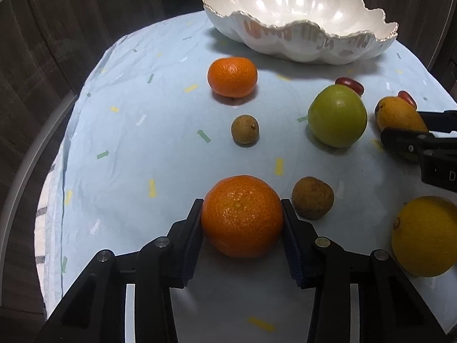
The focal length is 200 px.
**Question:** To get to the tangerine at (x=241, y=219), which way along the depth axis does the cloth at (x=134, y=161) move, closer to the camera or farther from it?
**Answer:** closer

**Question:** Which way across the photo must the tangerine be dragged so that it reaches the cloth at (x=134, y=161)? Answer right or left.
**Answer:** left

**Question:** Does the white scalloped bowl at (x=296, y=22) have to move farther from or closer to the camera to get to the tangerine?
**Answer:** closer

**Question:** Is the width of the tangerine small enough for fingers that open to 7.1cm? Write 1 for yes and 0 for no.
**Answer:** 1

